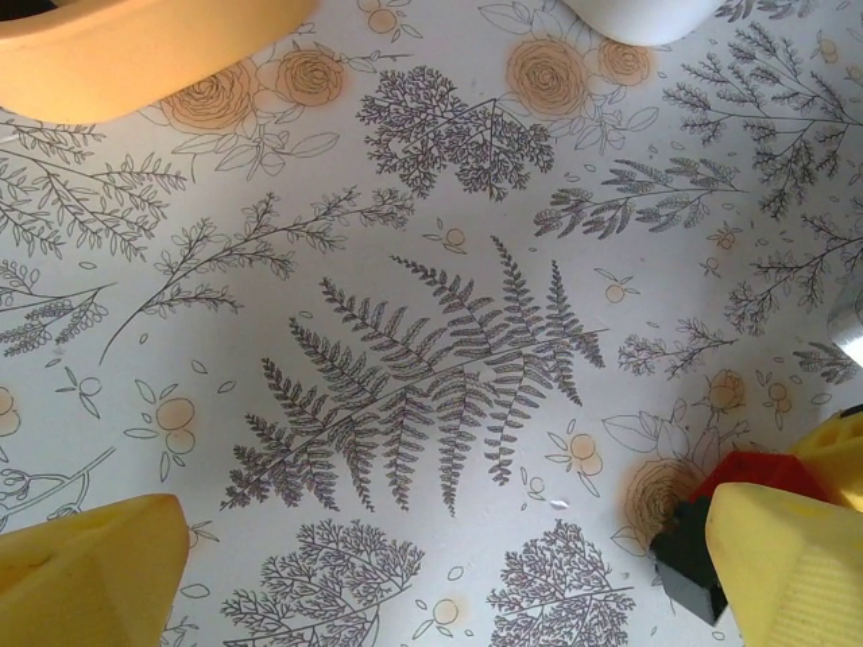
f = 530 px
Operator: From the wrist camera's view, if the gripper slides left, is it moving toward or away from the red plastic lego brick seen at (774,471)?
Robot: away from
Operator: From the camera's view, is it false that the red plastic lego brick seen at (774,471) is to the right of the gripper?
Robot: no
